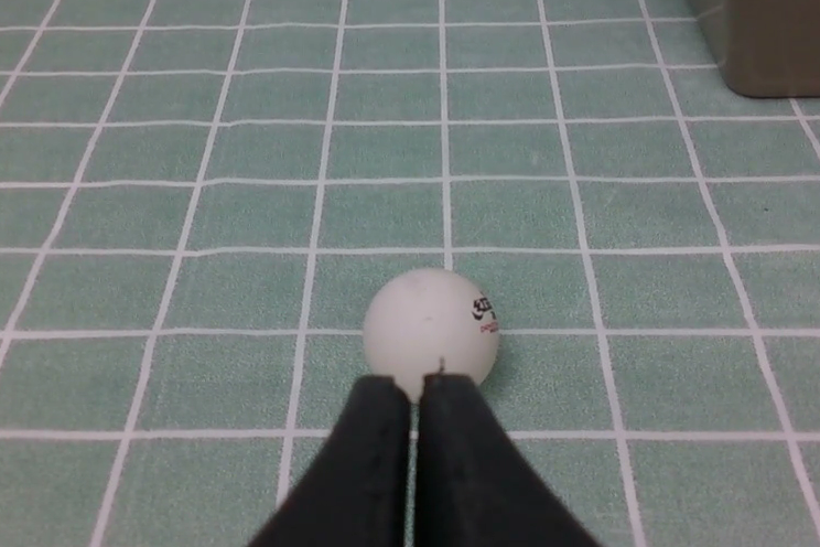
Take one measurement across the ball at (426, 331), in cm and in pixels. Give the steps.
Physical span ≈ 3.8 cm
Endpoints: (365, 351), (493, 311)
Span in pixels = √((493 − 365)² + (351 − 311)²) = 134 px
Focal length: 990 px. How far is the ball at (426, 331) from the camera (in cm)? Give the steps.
Depth = focal length × physical span ÷ span in pixels = 990 × 3.8 ÷ 134 = 28.1 cm
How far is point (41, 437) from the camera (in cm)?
27.9
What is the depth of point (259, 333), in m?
0.31
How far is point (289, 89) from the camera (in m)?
0.41
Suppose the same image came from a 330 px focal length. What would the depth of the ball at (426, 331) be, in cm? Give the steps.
Depth = focal length × physical span ÷ span in pixels = 330 × 3.8 ÷ 134 = 9.4 cm
